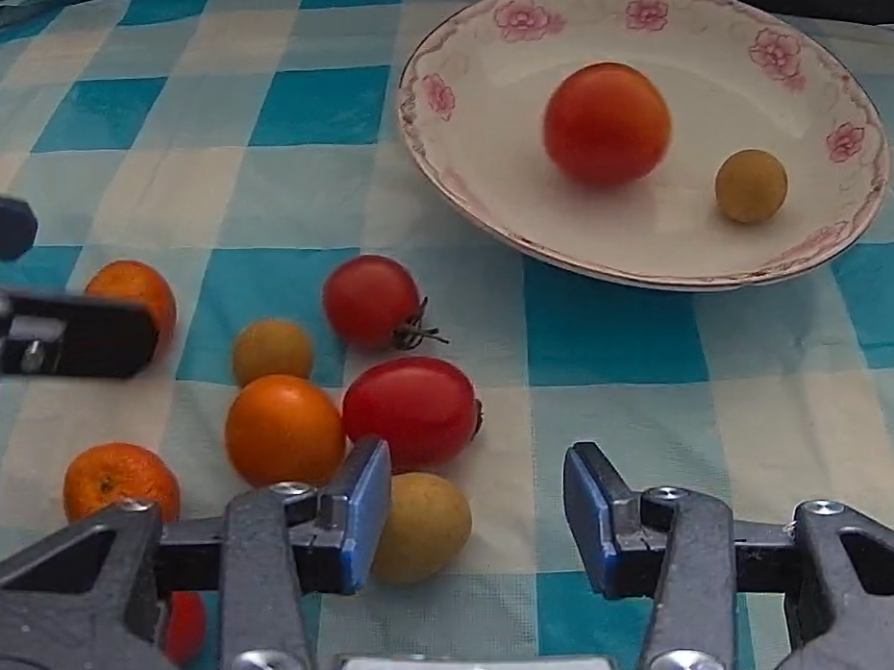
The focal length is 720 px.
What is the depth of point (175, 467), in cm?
18.7
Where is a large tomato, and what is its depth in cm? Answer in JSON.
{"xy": [606, 124], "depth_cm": 22.6}
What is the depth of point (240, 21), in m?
0.333
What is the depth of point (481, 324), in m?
0.218
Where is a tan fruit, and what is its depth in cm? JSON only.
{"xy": [423, 528], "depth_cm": 15.8}
